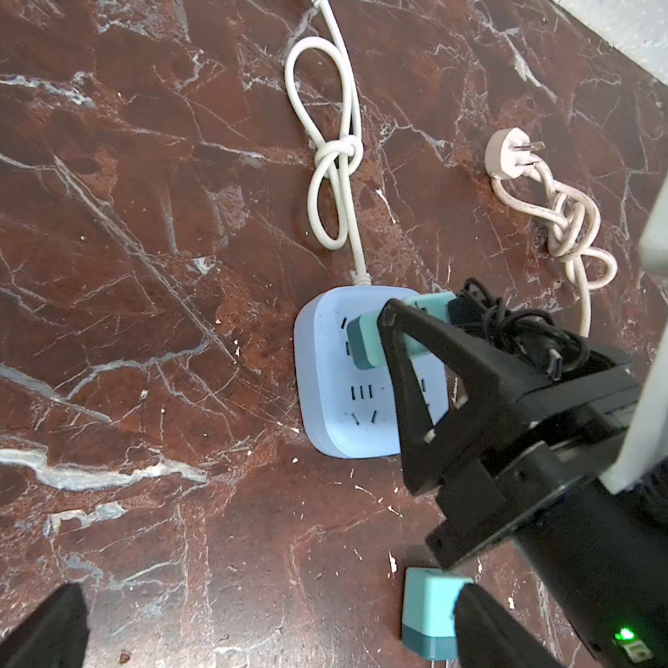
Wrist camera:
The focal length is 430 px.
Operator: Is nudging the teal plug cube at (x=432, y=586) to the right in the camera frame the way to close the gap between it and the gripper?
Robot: no
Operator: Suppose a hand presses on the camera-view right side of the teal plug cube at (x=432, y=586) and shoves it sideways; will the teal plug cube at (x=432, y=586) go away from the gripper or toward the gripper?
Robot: toward the gripper
